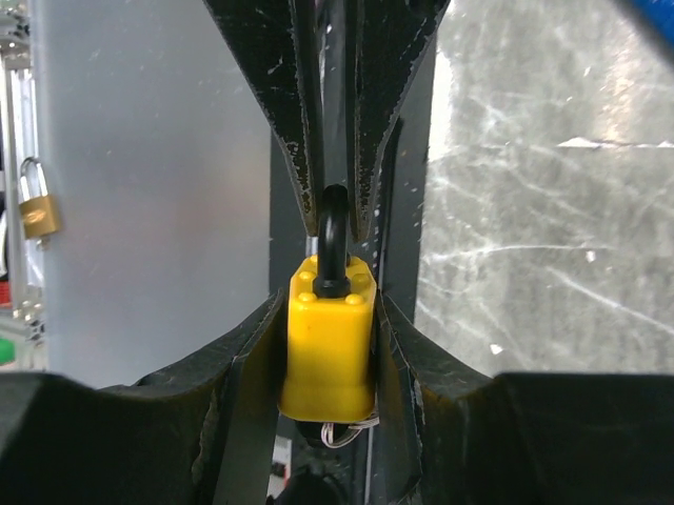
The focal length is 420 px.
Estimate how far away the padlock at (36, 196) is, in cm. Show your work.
Actual size ≈ 11.0 cm
Edges: (28, 158), (44, 234)
Apparent size = √((44 − 28)² + (234 − 158)²) = 78 px
Distance = focal length × actual size / apparent size = 420 × 11.0 / 78 = 59.2 cm
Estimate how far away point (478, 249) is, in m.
0.351
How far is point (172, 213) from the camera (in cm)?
47.7
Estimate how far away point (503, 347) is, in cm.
35.0
